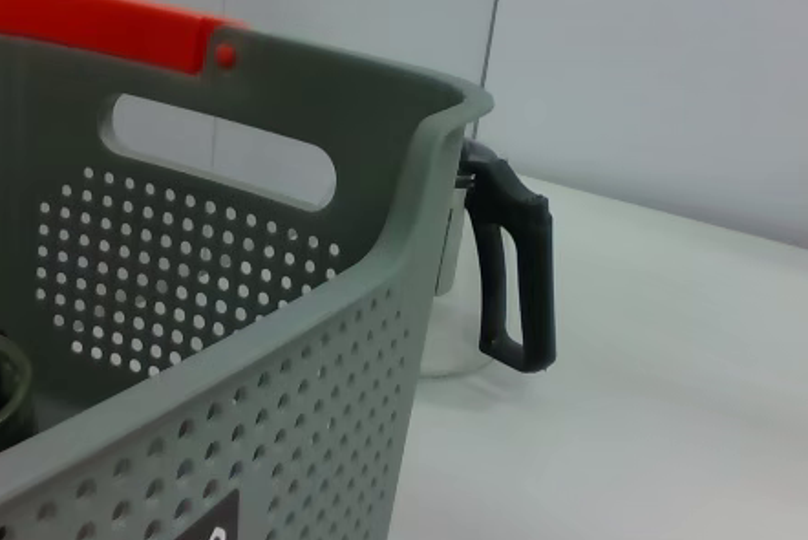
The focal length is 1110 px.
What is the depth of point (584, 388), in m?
0.611
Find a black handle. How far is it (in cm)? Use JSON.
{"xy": [501, 200], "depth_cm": 55.2}
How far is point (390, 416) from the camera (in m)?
0.368
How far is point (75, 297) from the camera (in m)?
0.487
